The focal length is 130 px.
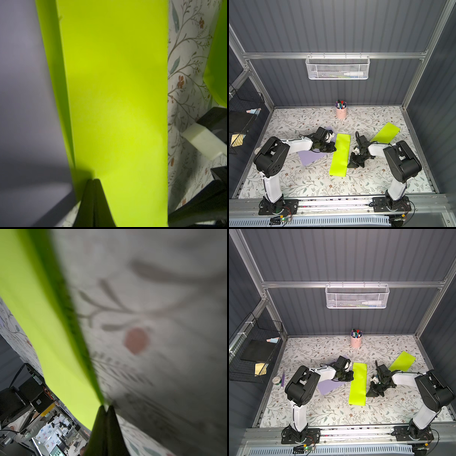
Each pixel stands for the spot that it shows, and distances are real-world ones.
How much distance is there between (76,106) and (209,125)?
14.3 cm

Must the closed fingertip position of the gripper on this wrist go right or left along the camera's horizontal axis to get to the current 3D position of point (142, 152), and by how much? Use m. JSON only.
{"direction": "right", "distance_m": 0.043}

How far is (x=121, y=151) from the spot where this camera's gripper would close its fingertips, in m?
0.034

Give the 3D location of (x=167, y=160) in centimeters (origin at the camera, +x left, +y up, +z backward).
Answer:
(-6.5, -5.4, -16.9)

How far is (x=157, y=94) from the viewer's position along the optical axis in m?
0.138

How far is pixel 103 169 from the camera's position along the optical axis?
0.101m

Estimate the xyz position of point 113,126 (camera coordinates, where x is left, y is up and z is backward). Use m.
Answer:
(0.000, -0.010, -0.101)

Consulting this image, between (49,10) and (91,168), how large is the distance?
0.315 feet

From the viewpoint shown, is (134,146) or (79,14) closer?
(79,14)

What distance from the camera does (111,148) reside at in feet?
0.337

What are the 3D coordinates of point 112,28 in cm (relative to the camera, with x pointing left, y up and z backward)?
(0.1, 5.2, -8.5)

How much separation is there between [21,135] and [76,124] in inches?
1.29

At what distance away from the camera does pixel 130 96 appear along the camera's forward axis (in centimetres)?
10.7

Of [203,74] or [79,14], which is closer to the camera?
[79,14]

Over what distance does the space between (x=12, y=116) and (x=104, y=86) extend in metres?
0.058

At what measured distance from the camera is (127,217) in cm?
12.3

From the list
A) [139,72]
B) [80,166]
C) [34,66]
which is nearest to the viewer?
[34,66]

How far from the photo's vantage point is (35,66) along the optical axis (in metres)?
0.062

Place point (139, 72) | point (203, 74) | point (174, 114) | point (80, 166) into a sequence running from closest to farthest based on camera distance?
1. point (80, 166)
2. point (139, 72)
3. point (174, 114)
4. point (203, 74)

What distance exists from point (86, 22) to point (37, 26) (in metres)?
0.027

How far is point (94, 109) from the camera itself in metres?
0.088

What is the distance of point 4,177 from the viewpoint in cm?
5.9

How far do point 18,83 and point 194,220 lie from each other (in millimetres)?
212

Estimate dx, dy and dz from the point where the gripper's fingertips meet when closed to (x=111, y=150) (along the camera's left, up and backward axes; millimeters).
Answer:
(-14, 22, -9)

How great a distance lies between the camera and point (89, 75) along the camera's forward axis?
0.260ft

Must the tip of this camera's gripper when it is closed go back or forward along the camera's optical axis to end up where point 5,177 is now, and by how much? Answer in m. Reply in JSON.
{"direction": "back", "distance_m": 0.035}
